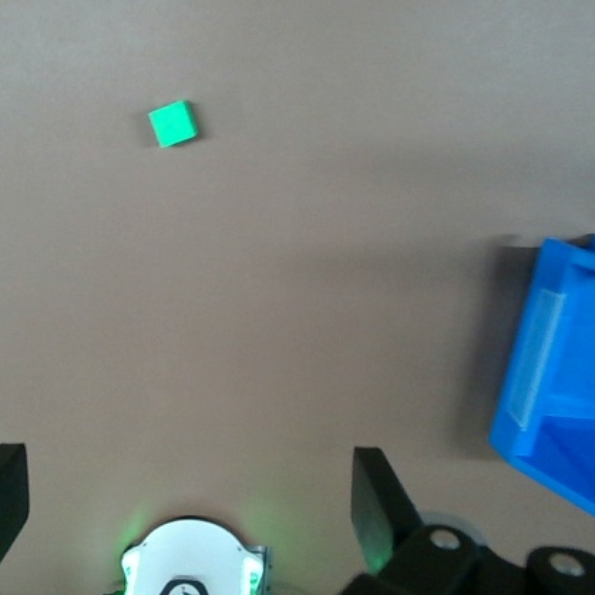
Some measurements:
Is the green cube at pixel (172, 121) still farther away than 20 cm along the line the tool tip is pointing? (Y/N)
Y
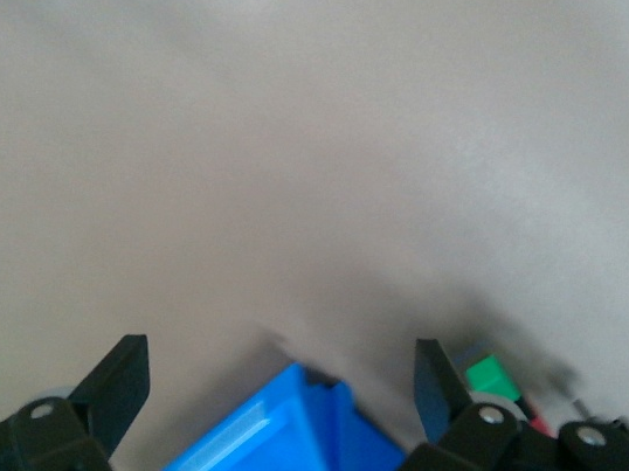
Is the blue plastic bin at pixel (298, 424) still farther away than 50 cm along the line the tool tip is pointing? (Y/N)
N
